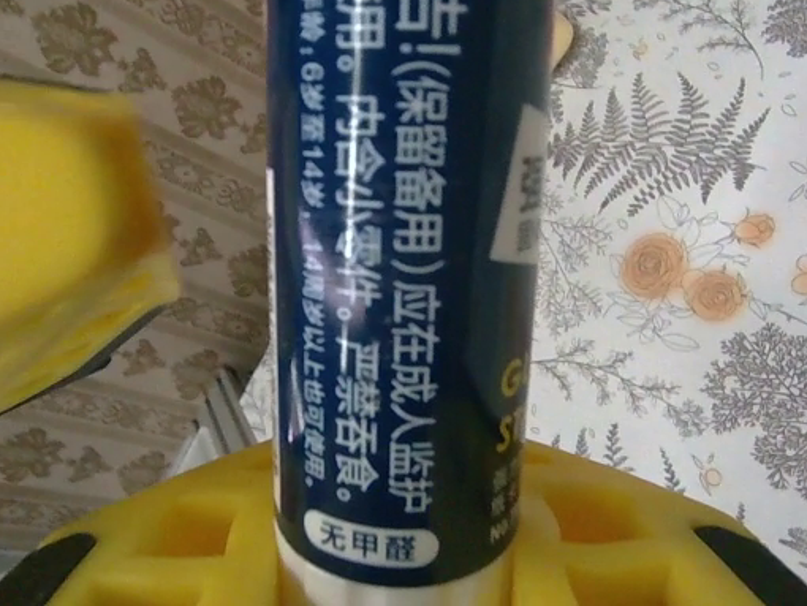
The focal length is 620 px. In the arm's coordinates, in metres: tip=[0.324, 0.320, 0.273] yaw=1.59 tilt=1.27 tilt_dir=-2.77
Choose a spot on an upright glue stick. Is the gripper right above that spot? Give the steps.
Upright glue stick: at (410, 163)
Going straight down, the gripper lands at: (392, 461)
Offset right in the image ~ 0.048 m
Offset up in the image ~ 0.001 m
Image right, in the arm's axes = (cos(yaw), sin(yaw)) = (cos(1.59), sin(1.59)) = (-0.019, 1.000)
Image up, in the arm's axes = (-sin(yaw), cos(yaw)) = (-1.000, -0.019)
Move = offset right * image right + offset up * image up = 0.048 * (-0.019, 1.000) + 0.001 * (-1.000, -0.019) = (-0.002, 0.048) m
Target = tip + move = (0.324, 0.320) + (-0.002, 0.048) = (0.322, 0.368) m
Length of the move = sqrt((-0.002)**2 + 0.048**2) = 0.048 m
Lined up (within 0.02 m)? 0.048 >= 0.02, so no
